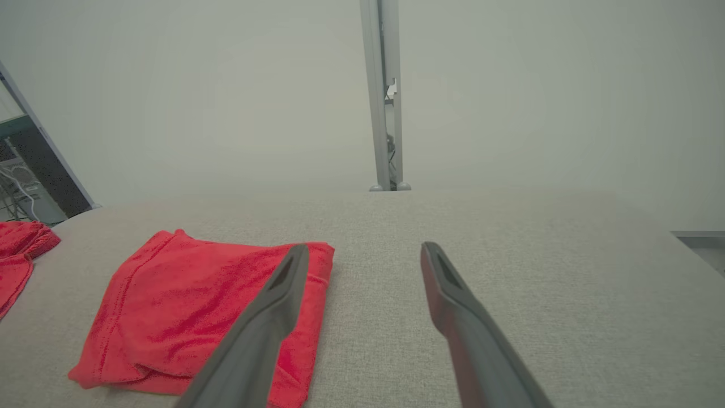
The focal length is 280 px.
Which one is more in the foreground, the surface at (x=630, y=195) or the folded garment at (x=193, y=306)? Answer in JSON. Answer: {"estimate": "folded garment at (x=193, y=306)"}
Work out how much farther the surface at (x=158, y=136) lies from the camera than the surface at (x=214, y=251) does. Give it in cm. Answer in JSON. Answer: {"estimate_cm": 49.4}
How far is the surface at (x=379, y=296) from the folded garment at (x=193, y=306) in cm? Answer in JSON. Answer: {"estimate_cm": 16.7}
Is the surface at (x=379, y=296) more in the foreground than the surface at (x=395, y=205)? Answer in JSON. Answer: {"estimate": true}
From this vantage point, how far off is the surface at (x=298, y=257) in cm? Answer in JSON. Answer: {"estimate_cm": 9.8}
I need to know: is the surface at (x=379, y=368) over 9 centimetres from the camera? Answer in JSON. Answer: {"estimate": true}
